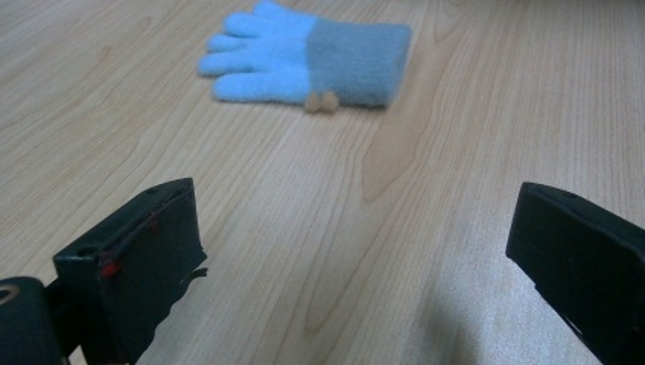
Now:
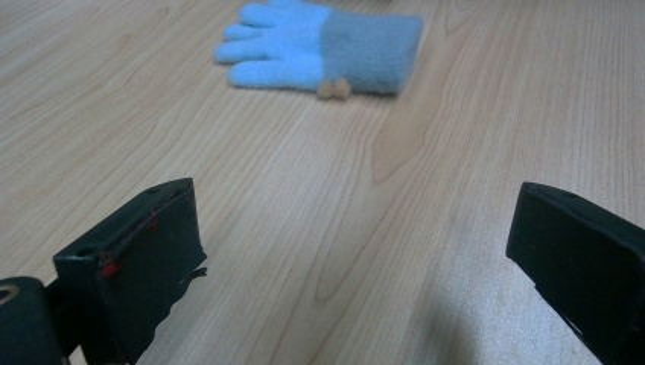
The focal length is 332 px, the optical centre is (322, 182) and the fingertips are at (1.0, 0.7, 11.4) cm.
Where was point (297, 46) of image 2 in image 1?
[283, 57]
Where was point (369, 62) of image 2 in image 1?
[356, 73]
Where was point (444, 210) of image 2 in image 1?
[438, 230]
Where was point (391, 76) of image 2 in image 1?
[380, 89]
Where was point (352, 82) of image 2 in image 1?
[339, 95]
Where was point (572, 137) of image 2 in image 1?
[566, 148]
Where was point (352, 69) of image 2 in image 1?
[339, 81]
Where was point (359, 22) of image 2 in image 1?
[346, 31]
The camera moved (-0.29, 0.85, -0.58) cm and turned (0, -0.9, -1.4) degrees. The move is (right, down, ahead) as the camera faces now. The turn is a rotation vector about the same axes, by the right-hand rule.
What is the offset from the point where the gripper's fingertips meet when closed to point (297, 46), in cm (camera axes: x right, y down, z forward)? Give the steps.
Match in image 1: (283, 57)
Lens distortion: small
With the camera's turn undone = (283, 57) rotated by (0, 0.9, 1.4) degrees = (291, 56)
Disparity in y = 56 - 46 = 10 px
Pixels from centre = 56 - 182 = -126 px
Depth = (focal length * move down - pixels from centre * move ahead) / disparity = (332 * 0.85 - (-126) * (-0.58)) / 10 = (282.2 - 73.08) / 10 = 209.12 / 10 = 20.9 cm
Right of the camera = (x - centre x) * depth / focal length = (297 - 322) * 20.9 / 332 = -1.6 cm
Down from the camera = (y - centre y) * depth / focal length = (46 - 182) * 20.9 / 332 = -8.6 cm
Offset = (right, down, depth) - fingertips = (-1.6, -8.6, 20.9) - (1.0, 0.7, 11.4) = (-2.6, -9.3, 9.5) cm
If I closed now, would that point be between the fingertips? no
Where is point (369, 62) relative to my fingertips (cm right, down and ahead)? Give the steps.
Match in image 1: (356, 73)
Lens distortion: small
With the camera's turn undone = (356, 73) rotated by (0, 0.9, 1.4) degrees = (364, 74)
Disparity in y = 74 - 62 = 12 px
Pixels from centre = 74 - 182 = -108 px
Depth = (focal length * move down - pixels from centre * move ahead) / disparity = (332 * 0.85 - (-108) * (-0.58)) / 12 = (282.2 - 62.64) / 12 = 219.56 / 12 = 18.3 cm
Right of the camera = (x - centre x) * depth / focal length = (369 - 322) * 18.3 / 332 = 2.6 cm
Down from the camera = (y - centre y) * depth / focal length = (62 - 182) * 18.3 / 332 = -6.6 cm
Offset = (right, down, depth) - fingertips = (2.6, -6.6, 18.3) - (1.0, 0.7, 11.4) = (1.6, -7.3, 6.9) cm
If I closed now, would that point be between the fingertips? no
